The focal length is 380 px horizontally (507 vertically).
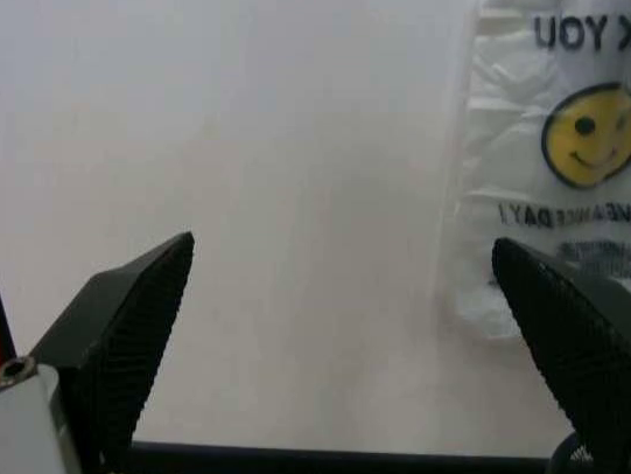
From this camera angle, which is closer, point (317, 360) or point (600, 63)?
point (600, 63)

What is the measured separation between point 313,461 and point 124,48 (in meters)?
0.56

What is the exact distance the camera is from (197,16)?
46.2 cm

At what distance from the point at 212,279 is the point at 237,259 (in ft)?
0.15

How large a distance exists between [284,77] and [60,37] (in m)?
0.28

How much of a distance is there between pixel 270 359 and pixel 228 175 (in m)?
0.23

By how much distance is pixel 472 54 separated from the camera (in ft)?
1.49

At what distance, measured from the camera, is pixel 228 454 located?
675 mm

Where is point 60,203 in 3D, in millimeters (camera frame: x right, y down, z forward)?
(-359, -35, 523)

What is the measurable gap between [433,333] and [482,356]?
0.270ft

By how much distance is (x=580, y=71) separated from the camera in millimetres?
437

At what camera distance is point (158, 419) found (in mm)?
651

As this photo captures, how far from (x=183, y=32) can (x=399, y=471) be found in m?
0.60

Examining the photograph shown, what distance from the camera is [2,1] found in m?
0.46

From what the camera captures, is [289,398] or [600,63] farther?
[289,398]

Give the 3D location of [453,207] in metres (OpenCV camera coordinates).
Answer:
(0.182, -0.029, 0.503)

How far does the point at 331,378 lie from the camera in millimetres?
605

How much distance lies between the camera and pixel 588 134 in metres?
0.45

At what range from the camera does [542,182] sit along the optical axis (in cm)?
47.3

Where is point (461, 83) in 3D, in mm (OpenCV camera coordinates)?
(181, -142, 472)
